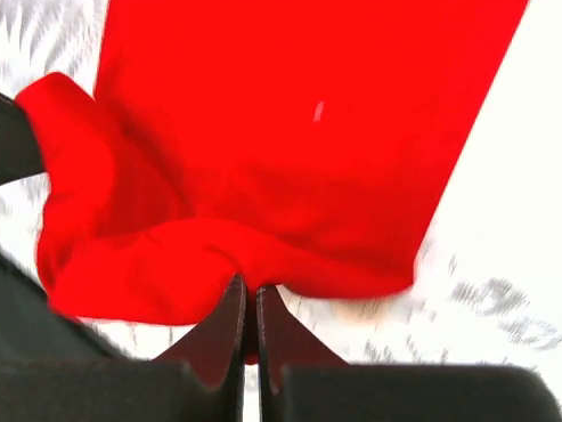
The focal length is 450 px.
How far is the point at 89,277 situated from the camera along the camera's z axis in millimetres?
164

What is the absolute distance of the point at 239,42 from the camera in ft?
0.756

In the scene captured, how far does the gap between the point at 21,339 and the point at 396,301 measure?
27.2 centimetres

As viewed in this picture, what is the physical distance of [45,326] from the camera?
0.999ft

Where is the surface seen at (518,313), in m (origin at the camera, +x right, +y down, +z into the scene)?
(0.101, 0.044, 0.193)

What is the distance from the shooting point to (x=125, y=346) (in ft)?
0.911

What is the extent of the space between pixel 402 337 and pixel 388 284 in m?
0.028

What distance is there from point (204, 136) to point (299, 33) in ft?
0.233

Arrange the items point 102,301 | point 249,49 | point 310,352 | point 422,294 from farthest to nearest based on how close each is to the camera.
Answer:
point 249,49
point 422,294
point 102,301
point 310,352

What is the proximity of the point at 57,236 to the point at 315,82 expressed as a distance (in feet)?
0.445

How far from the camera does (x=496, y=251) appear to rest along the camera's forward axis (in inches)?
7.69

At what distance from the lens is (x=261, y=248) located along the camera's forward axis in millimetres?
160

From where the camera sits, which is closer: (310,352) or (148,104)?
(310,352)

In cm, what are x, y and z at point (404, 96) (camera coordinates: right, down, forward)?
(5.4, -5.1, 20.3)

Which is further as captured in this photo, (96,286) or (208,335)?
(96,286)

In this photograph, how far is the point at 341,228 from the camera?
218 mm

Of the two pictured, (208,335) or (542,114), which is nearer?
(208,335)

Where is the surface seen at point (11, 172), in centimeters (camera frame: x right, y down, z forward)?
(-11.6, -1.7, 18.7)

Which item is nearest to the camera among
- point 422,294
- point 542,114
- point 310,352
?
point 310,352

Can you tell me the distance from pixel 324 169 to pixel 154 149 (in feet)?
0.321

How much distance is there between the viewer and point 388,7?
203mm

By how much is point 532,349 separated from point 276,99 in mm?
161

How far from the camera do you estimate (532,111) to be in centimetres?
18.7
